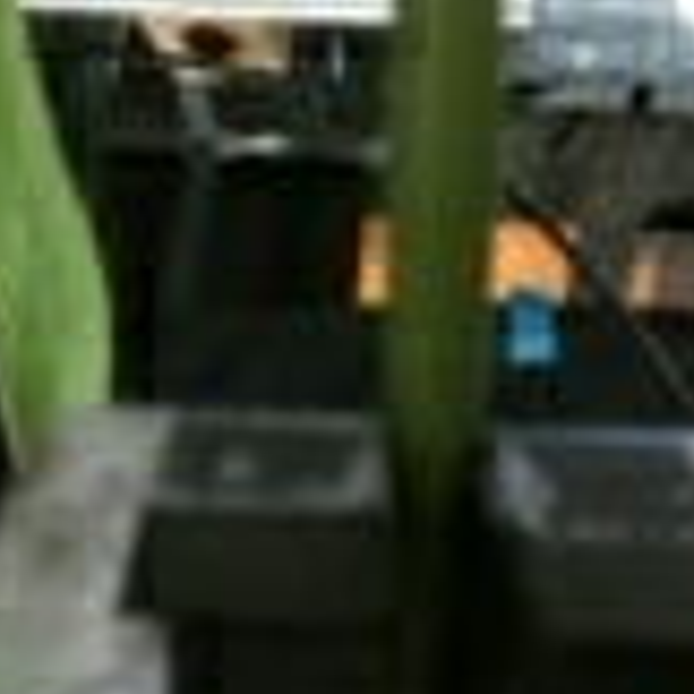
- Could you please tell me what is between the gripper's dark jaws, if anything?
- A thick green stem
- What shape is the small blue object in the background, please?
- Roughly rectangular
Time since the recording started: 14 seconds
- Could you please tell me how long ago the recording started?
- 14 seconds
- Is the point at 312,12 further away from the camera than the point at 595,175?
- nope
- Compare the depth of the point at 218,115 and the stem at 441,218; which is closer to the camera?
- the stem at 441,218
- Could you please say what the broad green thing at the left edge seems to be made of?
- It seems to be made of leafy plant material.
